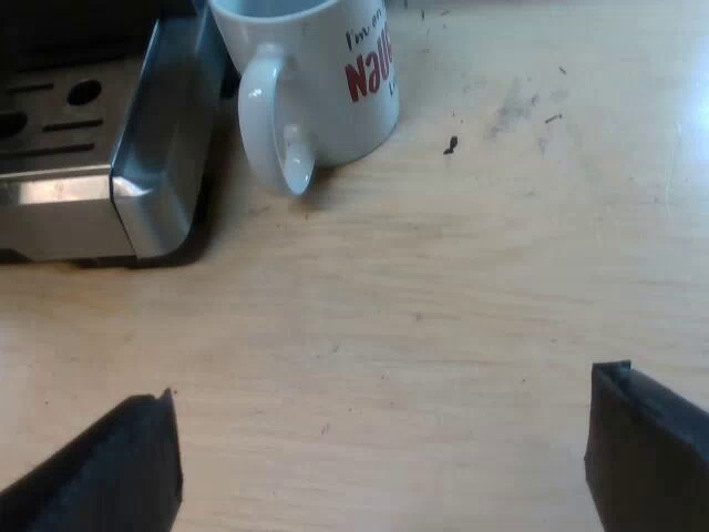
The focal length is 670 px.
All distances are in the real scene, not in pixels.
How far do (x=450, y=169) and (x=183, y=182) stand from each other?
0.137m

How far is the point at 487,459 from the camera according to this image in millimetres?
273

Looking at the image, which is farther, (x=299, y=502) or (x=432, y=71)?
(x=432, y=71)

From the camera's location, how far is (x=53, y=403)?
0.320 metres

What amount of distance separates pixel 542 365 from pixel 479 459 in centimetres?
5.0

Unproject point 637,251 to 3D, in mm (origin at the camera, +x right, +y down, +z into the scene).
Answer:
(126, -13, 314)

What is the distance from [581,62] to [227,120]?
206mm

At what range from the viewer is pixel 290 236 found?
352mm

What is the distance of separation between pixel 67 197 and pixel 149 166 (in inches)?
1.57

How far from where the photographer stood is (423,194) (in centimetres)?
35.2

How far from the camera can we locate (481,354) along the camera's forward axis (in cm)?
29.9

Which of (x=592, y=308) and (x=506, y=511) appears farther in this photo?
(x=592, y=308)

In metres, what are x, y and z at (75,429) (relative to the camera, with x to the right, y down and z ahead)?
(-0.132, 0.069, 0.311)

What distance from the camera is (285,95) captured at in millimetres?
314

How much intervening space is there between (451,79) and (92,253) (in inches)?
8.68

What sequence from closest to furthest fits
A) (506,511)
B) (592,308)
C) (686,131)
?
1. (506,511)
2. (592,308)
3. (686,131)

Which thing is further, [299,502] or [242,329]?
[242,329]

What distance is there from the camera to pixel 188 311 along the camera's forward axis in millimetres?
336

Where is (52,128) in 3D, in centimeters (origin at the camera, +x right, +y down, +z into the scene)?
(-15.7, -7.6, 34.4)

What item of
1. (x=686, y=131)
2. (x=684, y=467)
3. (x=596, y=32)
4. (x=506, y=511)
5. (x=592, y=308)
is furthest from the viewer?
(x=596, y=32)

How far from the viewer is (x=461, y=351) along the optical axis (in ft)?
0.986

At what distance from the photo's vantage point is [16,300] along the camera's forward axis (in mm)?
359

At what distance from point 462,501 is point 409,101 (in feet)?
0.745
